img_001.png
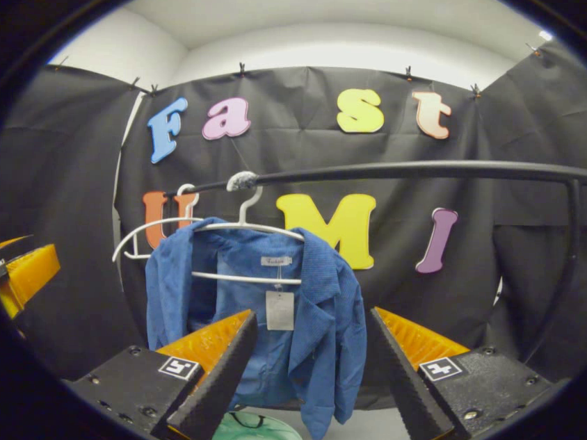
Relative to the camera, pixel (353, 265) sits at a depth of 73.9 cm.
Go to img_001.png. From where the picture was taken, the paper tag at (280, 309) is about 35.5 cm away.
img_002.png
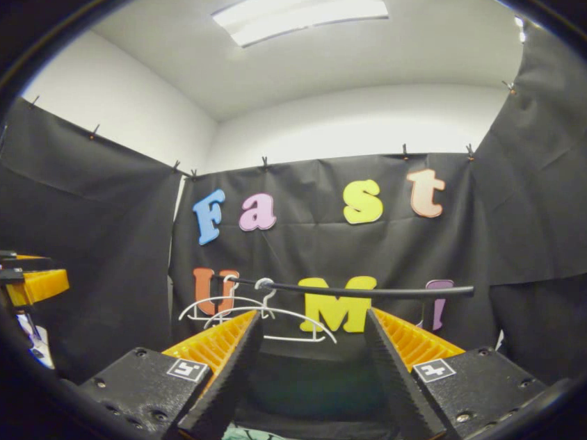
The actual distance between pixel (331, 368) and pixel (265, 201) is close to 88.3 cm.
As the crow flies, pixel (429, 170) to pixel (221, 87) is 198.3 cm.
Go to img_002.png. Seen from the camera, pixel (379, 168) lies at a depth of 88.4 cm.
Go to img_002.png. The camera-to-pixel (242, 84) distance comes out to 164.8 cm.
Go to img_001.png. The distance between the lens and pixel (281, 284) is 35.8 cm.
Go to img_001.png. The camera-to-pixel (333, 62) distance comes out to 84.9 cm.
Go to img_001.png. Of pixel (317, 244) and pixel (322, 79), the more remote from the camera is pixel (322, 79).
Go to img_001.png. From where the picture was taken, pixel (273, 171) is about 80.4 cm away.
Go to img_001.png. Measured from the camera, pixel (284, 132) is 81.9 cm away.
